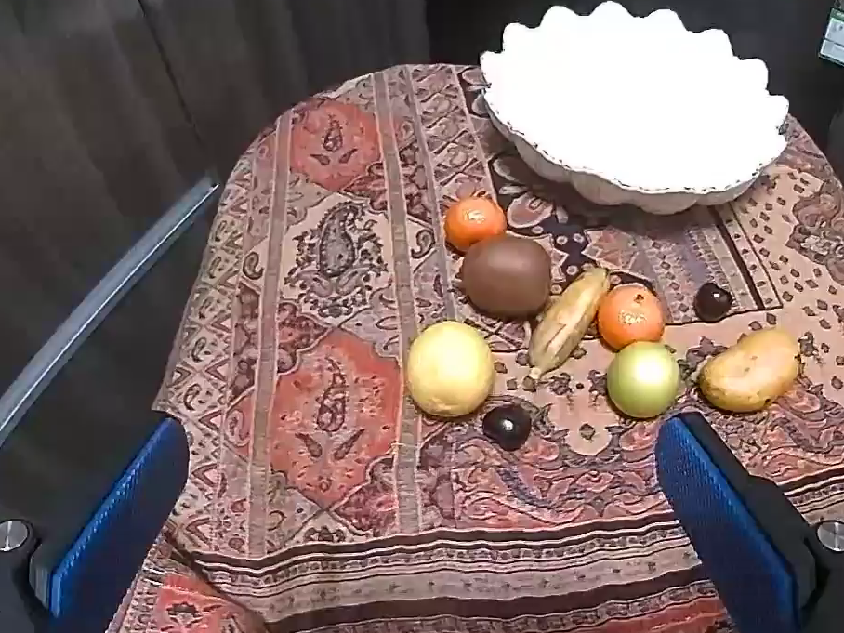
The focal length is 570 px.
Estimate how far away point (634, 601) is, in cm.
26.7
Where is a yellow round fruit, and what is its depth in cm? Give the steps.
Pixel: (452, 370)
Edges: (449, 321), (449, 417)
Size in pixels = 417 - 321 = 96 px
Real size ≈ 5.9 cm
Depth = focal length · real size / size in pixels = 570 · 5.9 / 96 = 35.0 cm
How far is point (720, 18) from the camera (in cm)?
56.6
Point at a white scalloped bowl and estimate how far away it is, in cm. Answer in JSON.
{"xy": [632, 110], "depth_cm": 53.1}
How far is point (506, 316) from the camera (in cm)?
39.7
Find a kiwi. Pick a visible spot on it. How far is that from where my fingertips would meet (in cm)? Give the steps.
Where the fingertips would meet: pixel (420, 403), depth ≈ 13.1 cm
Kiwi: pixel (503, 273), depth ≈ 37.9 cm
Ahead = object depth - fingertip depth = 37.9 - 13.1 = 24.8 cm
Right of the fingertips ≈ 5.5 cm
Down from the fingertips ≈ -2.2 cm
Total distance = √(ahead² + right² + down²) = √(24.8² + 5.5² + (-2.2)²) = 25.5 cm
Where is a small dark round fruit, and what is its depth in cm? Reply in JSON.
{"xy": [709, 303], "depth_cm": 37.7}
